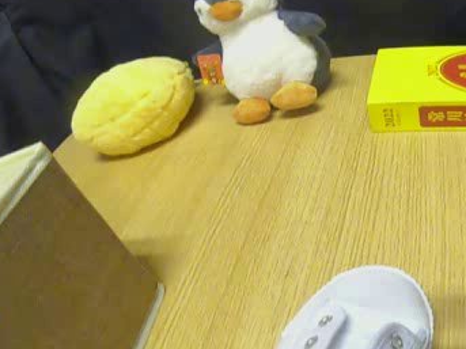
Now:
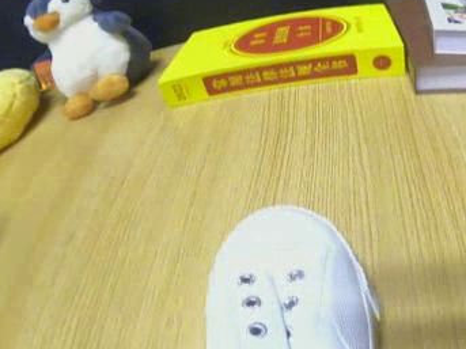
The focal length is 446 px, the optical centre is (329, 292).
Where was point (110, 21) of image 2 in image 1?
[302, 22]
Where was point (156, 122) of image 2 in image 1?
[362, 147]
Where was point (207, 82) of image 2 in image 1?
[422, 112]
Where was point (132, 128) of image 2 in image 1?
[330, 148]
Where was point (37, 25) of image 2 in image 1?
[213, 12]
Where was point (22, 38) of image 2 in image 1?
[156, 26]
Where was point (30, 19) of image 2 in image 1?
[205, 4]
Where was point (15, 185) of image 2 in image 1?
[183, 192]
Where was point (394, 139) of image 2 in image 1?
out of view
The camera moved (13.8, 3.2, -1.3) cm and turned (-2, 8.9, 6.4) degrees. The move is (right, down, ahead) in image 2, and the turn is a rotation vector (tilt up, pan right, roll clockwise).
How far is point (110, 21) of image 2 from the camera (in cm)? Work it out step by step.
Same point in image 1: (302, 22)
Lens distortion: too large to triangulate
Depth ≈ 40.0 cm
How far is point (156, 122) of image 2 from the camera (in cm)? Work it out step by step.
Same point in image 1: (362, 147)
Lens distortion: too large to triangulate
Depth ≈ 42.3 cm
